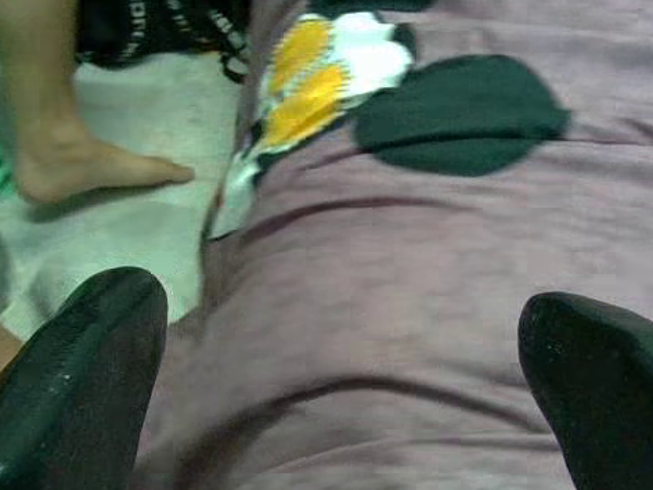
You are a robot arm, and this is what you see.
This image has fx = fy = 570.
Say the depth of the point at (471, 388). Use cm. about 14.9 centimeters
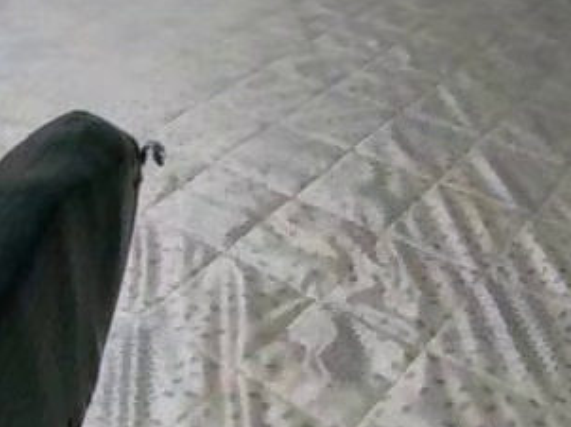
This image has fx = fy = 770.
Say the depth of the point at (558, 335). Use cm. about 56.3 centimeters
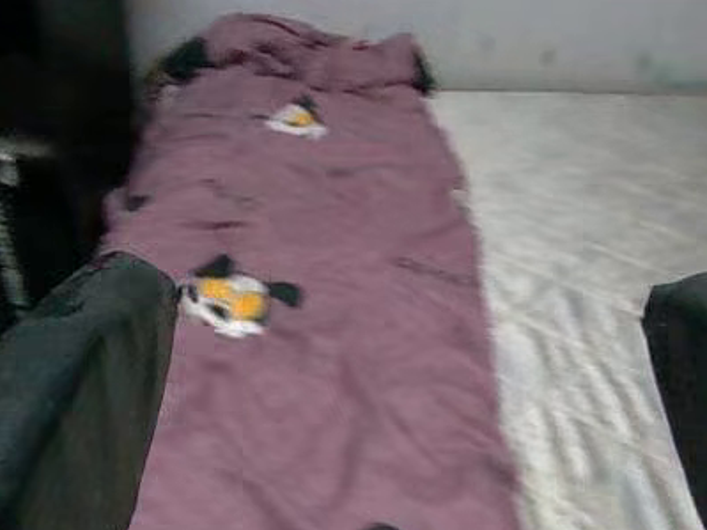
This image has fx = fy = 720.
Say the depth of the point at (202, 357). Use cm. about 65.5 centimeters
